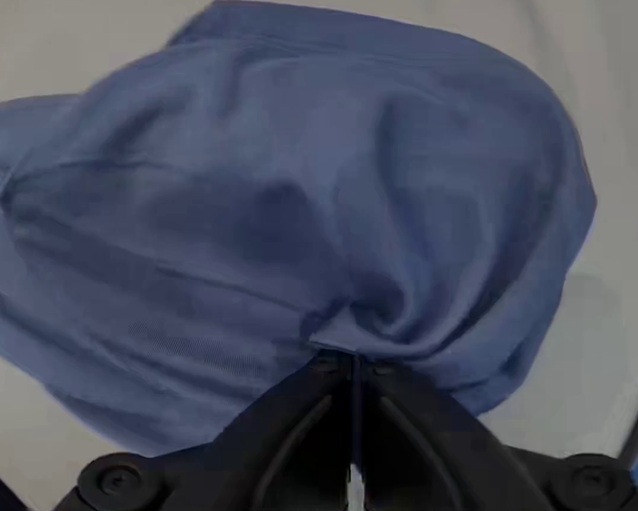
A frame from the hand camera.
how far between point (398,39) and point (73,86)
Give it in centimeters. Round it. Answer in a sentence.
Point (398,39) and point (73,86) sit about 17 centimeters from each other.

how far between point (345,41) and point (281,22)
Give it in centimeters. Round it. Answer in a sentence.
Point (345,41) and point (281,22) sit about 3 centimeters from each other.

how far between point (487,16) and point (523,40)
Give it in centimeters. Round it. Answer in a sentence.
Point (487,16) and point (523,40) sit about 2 centimeters from each other.

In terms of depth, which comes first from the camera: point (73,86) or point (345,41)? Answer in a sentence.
Between point (73,86) and point (345,41), the one more in the foreground is point (345,41).

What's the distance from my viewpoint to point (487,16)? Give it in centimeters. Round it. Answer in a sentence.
The distance between the camera and point (487,16) comes out to 12 centimeters.

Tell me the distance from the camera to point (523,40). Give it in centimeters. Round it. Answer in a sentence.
From where the picture was taken, point (523,40) is about 12 centimeters away.

